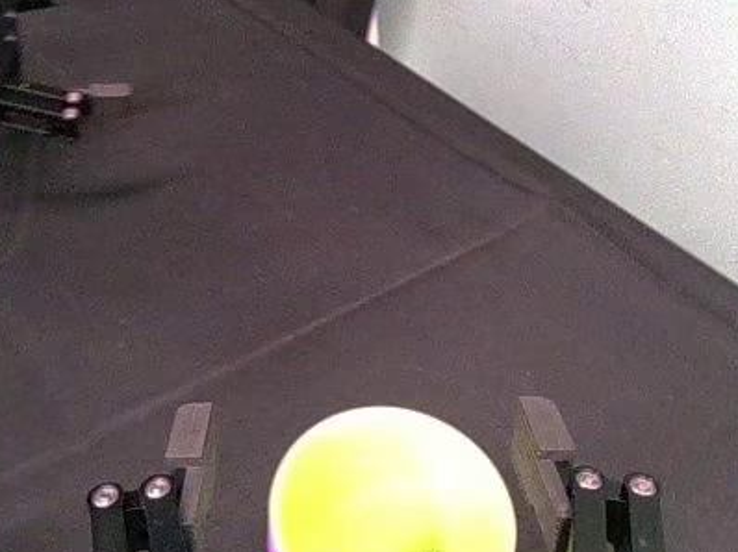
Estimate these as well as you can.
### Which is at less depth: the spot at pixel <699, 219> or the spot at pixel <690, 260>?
The closer one is the spot at pixel <690, 260>.

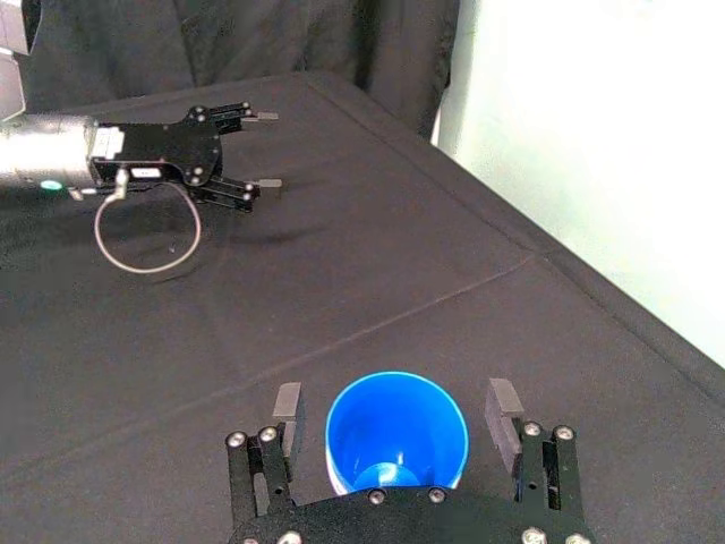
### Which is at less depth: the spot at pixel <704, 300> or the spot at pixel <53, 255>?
The closer one is the spot at pixel <53, 255>.

